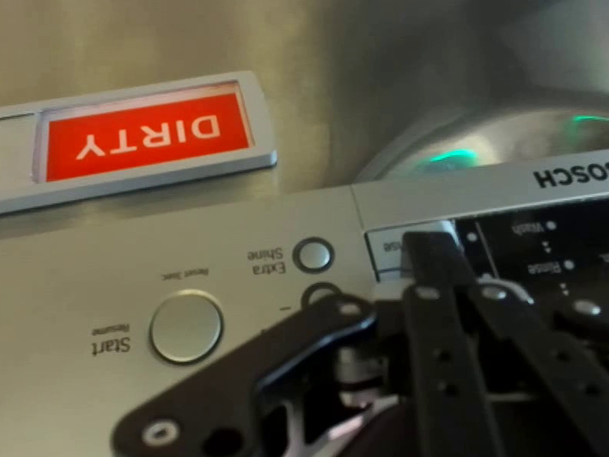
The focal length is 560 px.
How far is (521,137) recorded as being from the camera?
0.762ft

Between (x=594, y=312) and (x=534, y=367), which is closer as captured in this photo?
(x=534, y=367)

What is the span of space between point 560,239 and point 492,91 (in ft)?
0.309

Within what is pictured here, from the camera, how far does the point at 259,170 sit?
0.217m

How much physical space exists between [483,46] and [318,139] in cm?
11.0

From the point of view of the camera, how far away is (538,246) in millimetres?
184

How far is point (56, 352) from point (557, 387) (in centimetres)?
13.7

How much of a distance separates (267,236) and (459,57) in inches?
5.90

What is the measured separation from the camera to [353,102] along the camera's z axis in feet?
0.808

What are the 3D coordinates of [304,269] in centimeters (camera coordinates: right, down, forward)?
(0.0, 1.3, 17.8)

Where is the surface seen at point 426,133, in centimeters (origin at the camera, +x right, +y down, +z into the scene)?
(5.1, -4.0, 23.3)

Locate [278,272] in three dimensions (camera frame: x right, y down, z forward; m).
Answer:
(-0.008, 0.014, 0.178)

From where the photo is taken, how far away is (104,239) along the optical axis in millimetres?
187

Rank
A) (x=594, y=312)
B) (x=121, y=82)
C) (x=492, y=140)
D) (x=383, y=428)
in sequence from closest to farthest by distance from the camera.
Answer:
(x=383, y=428), (x=594, y=312), (x=492, y=140), (x=121, y=82)

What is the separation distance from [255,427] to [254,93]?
0.170 m

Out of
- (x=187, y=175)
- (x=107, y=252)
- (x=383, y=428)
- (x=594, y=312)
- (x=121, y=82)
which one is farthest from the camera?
(x=121, y=82)

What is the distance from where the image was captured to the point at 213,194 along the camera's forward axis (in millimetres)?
208

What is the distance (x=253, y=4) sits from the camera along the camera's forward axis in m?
0.297

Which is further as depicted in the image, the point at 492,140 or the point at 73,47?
the point at 73,47

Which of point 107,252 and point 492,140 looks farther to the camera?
point 492,140

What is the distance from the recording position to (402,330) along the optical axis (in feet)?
0.392

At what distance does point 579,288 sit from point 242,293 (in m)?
0.107

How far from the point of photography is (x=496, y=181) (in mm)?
197
